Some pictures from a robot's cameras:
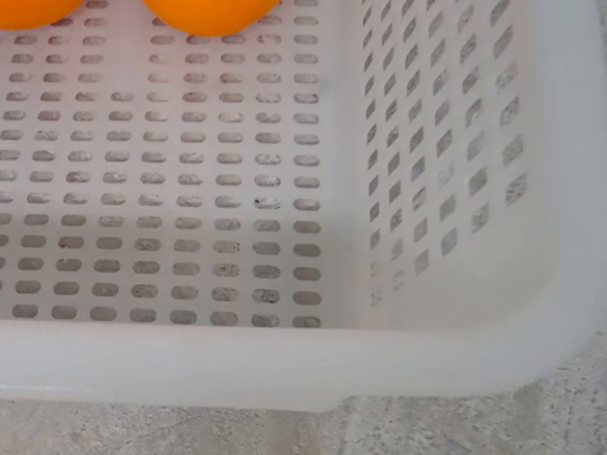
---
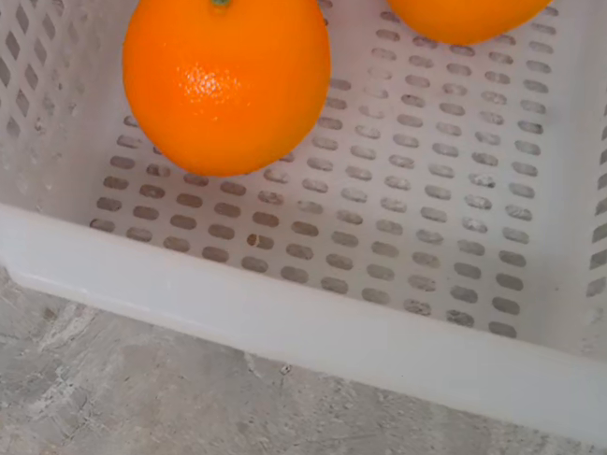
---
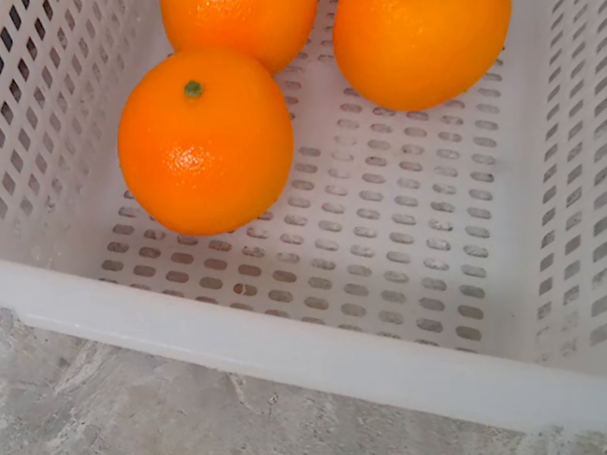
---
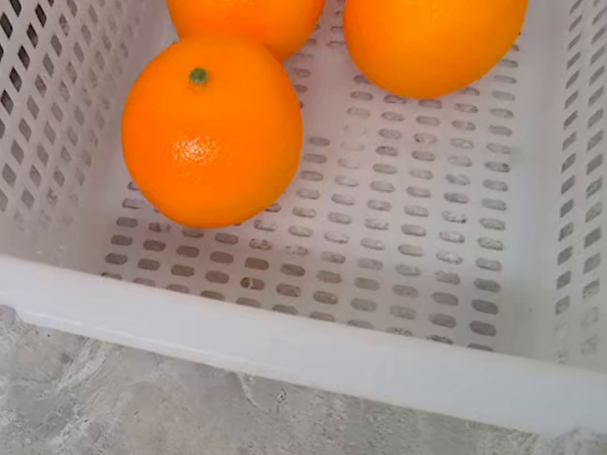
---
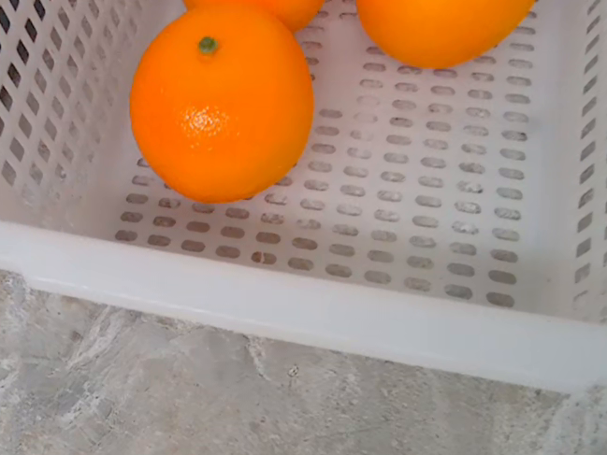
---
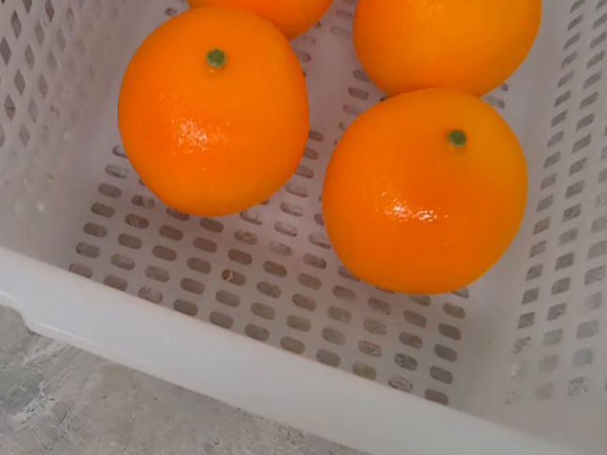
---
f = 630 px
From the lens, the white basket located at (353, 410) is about 17 cm away.
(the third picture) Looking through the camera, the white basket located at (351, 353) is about 17 cm away.
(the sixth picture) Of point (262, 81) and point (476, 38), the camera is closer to point (262, 81).
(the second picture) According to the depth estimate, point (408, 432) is 24 cm from the camera.
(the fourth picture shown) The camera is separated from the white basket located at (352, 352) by 17 cm.
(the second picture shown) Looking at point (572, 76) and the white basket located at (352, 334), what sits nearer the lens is the white basket located at (352, 334).
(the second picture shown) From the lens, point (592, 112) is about 30 cm away.
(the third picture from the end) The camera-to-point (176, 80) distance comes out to 26 cm.
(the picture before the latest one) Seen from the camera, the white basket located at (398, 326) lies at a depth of 16 cm.
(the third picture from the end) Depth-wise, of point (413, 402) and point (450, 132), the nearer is point (413, 402).
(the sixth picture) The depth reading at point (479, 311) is 30 cm.
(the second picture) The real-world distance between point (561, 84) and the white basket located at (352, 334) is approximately 20 cm.
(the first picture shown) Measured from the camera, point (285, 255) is 26 cm away.
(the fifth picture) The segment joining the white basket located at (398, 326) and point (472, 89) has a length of 19 cm.
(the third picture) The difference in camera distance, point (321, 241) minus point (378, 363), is 13 cm.
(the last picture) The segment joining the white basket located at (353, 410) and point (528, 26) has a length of 20 cm.
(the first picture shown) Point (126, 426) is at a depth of 23 cm.
